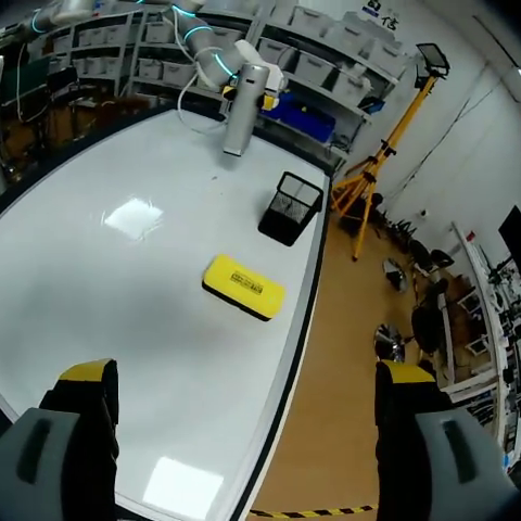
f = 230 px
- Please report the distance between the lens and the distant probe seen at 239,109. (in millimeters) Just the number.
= 338
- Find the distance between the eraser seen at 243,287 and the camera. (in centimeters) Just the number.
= 30.7
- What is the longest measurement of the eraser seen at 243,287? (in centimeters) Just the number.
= 11.4
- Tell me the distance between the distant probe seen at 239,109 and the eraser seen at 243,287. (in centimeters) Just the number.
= 30.8
